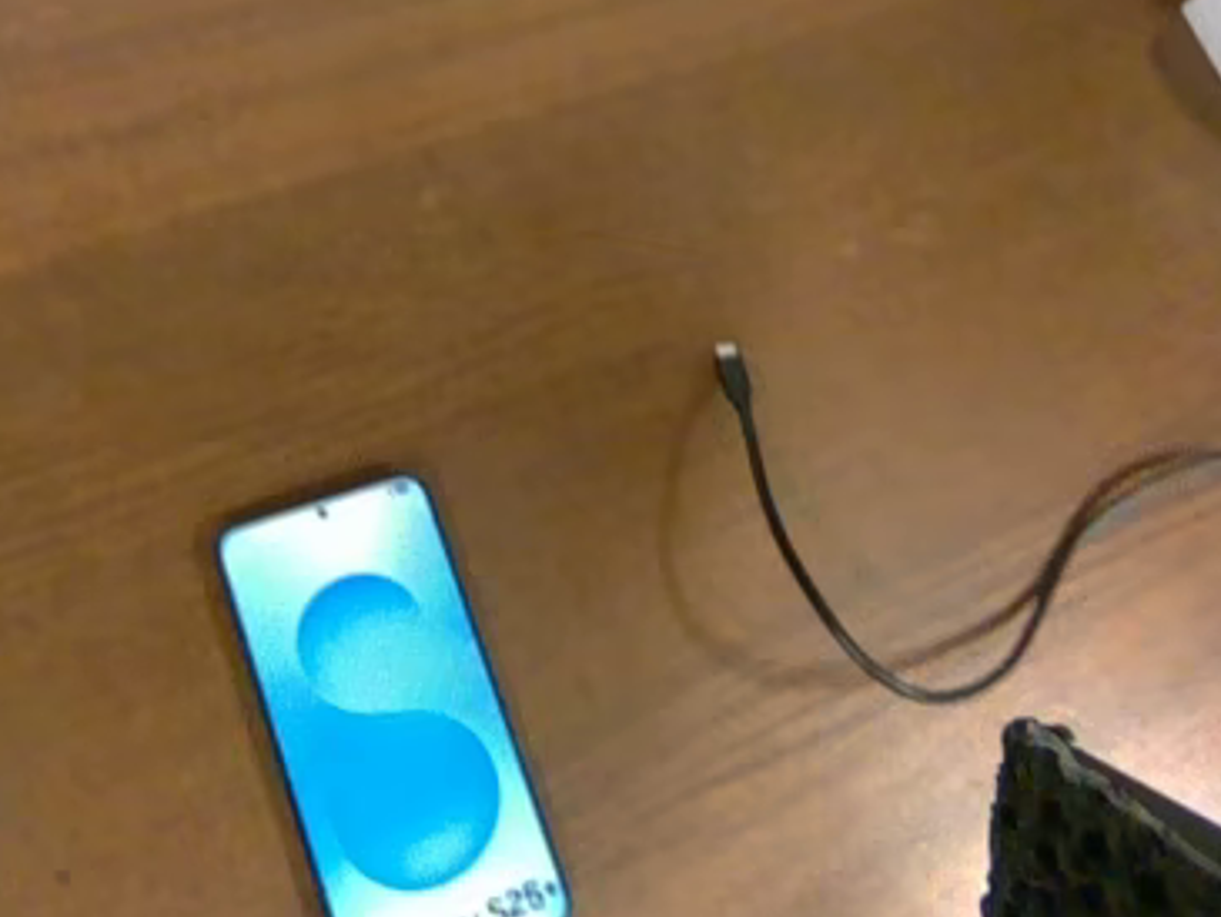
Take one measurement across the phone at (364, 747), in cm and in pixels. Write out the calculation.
Real size ≈ 7.3 cm
Edge pixels: (286, 772), (500, 705)
Size in pixels = √((500 - 286)² + (772 - 705)²) = 224 px
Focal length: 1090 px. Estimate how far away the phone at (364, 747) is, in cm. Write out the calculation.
Distance from the camera = focal length · real size / size in pixels = 1090 · 7.3 / 224 = 35.5 cm
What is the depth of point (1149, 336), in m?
0.50
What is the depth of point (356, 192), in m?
0.42
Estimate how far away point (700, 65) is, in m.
0.48
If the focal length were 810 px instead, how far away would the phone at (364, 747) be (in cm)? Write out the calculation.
Distance from the camera = focal length · real size / size in pixels = 810 · 7.3 / 224 = 26.4 cm
